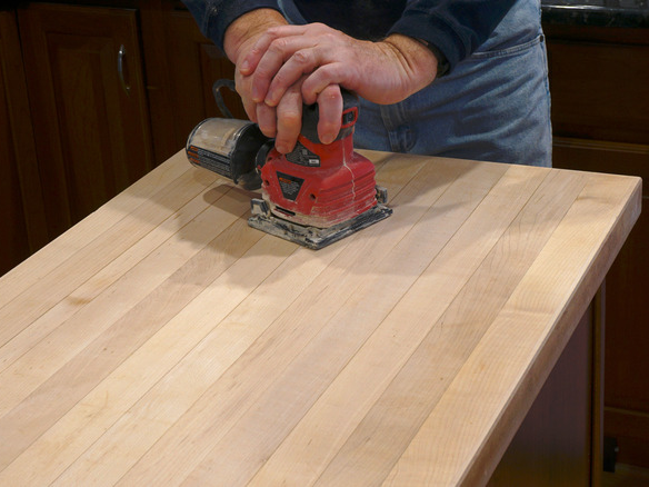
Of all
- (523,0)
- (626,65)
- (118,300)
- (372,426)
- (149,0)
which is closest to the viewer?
(372,426)

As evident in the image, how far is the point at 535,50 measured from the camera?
1503 mm

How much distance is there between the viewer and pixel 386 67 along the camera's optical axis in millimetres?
1195

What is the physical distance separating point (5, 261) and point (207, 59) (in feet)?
2.13

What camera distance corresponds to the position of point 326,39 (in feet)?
3.79

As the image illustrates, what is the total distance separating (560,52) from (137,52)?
0.85m

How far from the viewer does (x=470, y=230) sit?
3.81 ft

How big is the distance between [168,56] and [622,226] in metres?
1.20

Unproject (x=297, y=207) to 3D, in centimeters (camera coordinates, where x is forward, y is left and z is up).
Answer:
(119, 3, 4)

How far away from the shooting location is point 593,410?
4.45 ft

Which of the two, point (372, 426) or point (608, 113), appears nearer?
point (372, 426)

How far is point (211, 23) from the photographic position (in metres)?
1.36

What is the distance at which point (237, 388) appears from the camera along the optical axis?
3.04ft

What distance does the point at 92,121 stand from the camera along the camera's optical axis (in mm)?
2268

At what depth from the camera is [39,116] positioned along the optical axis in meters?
2.31

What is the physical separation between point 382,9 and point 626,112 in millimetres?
561

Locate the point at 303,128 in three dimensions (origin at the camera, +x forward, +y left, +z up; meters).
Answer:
(1.16, 0.02, 0.12)

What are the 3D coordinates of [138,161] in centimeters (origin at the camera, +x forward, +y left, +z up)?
(227, 39, 17)

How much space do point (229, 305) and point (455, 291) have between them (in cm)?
22

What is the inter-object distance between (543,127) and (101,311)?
753 mm

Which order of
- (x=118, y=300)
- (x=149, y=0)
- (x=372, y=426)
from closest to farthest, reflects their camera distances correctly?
(x=372, y=426) → (x=118, y=300) → (x=149, y=0)

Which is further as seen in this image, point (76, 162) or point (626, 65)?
point (76, 162)

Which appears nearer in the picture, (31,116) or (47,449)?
(47,449)
